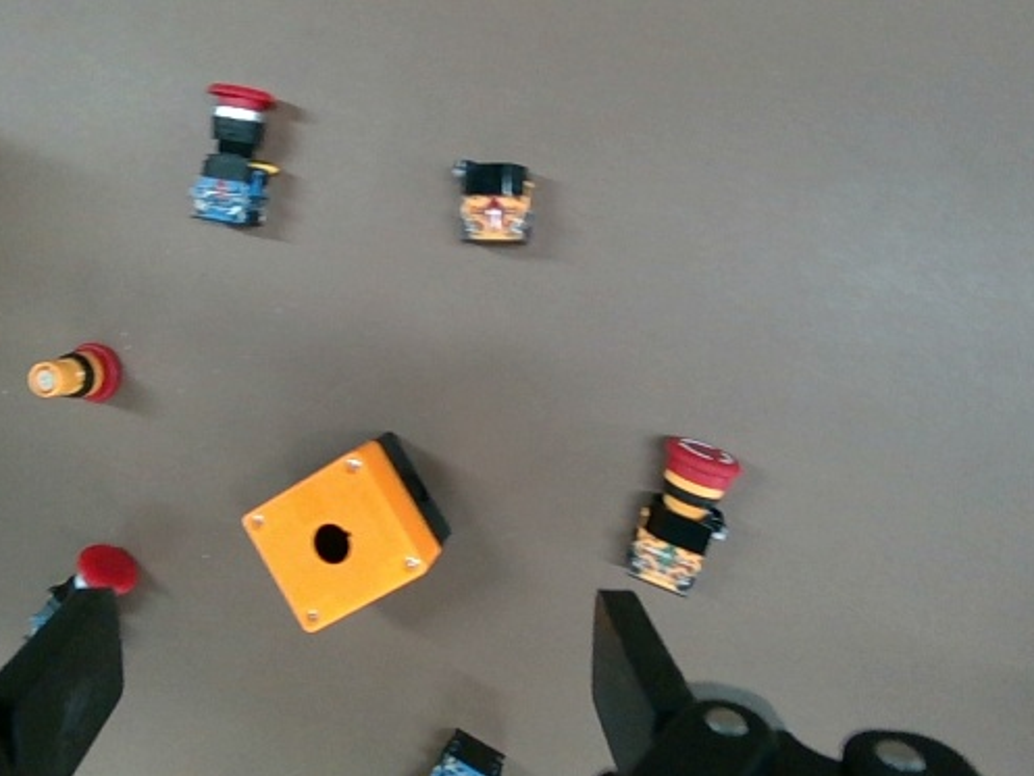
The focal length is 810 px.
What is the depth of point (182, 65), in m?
0.49
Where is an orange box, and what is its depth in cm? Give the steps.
Pixel: (356, 529)
Edges: (275, 577), (425, 491)
Apparent size = sqrt((425 - 275)^2 + (577 - 491)^2) = 173 px
Physical size: about 9.3 cm
Distance = focal length * physical size / apparent size = 810 * 9.3 / 173 = 43.5 cm
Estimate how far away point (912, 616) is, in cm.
40.9
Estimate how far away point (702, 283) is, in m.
0.42
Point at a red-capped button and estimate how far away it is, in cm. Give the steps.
Pixel: (100, 564)
Edges: (78, 570), (138, 570)
Apparent size = 138 - 78 = 60 px
Physical size: about 3.7 cm
Distance = focal length * physical size / apparent size = 810 * 3.7 / 60 = 50.0 cm
